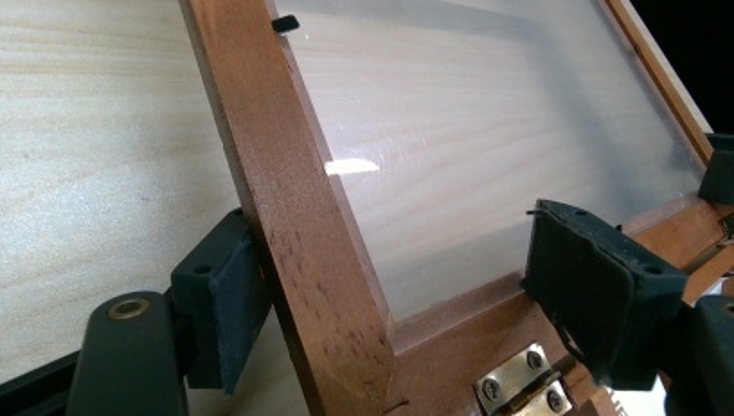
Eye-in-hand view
- Quick one: depth of the spot at column 357, row 341?
- I'd say 7.0 cm.
- Quick one: depth of the spot at column 652, row 175?
- I'd say 28.6 cm.
- Quick one: depth of the spot at column 594, row 62?
- I'd say 31.9 cm.
- Quick one: depth of the brass hinge @ column 519, row 388?
- I'd say 8.1 cm.
